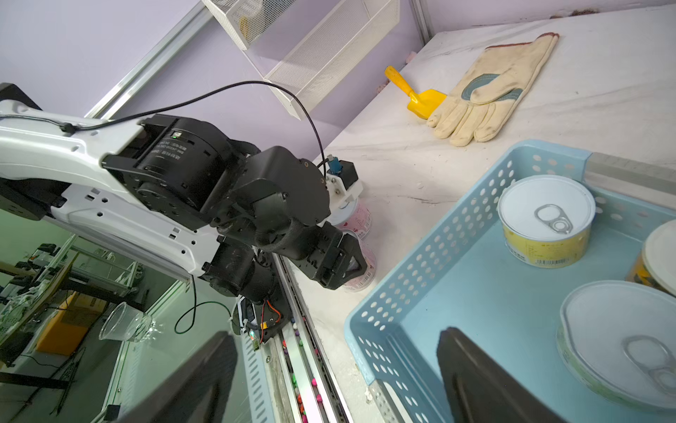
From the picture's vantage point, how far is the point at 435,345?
28.1cm

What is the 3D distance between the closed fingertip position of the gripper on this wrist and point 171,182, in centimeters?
16.6

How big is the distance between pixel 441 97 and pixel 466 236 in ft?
1.106

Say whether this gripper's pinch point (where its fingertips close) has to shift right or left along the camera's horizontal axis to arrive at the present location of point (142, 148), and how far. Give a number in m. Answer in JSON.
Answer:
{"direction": "left", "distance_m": 0.163}

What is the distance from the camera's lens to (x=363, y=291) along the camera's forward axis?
0.376 metres

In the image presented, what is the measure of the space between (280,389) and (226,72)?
61.9cm

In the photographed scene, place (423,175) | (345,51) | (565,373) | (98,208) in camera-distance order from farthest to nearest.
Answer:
(345,51), (423,175), (98,208), (565,373)

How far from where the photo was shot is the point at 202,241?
1.261ft

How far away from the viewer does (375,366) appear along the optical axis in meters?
0.240

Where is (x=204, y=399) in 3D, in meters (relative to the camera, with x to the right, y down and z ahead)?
(-0.043, 0.059, 0.078)

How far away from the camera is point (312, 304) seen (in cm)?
41.7

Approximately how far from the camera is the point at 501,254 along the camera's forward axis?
11.59 inches

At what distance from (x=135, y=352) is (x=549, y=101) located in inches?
43.09

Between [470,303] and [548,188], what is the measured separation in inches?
5.68

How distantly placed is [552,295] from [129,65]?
2.566 feet

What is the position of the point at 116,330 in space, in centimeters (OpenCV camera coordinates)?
(-57.6, 30.6, 62.6)

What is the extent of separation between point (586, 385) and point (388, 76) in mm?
612

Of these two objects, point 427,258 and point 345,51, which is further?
point 345,51

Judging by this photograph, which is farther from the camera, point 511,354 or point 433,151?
point 433,151

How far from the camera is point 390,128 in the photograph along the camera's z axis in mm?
576

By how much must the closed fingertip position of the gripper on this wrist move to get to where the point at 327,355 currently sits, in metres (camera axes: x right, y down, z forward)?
(-0.011, 0.156, 0.257)

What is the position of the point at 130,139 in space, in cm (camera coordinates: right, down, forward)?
(-17.7, -5.4, 20.5)

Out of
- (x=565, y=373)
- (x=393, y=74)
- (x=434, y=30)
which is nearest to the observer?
(x=565, y=373)

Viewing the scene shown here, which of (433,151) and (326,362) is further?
(433,151)

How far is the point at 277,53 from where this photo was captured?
0.583 m

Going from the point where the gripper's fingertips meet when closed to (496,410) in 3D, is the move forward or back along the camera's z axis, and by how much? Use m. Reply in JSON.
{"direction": "back", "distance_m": 0.032}

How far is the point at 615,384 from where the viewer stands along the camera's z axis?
0.162 metres
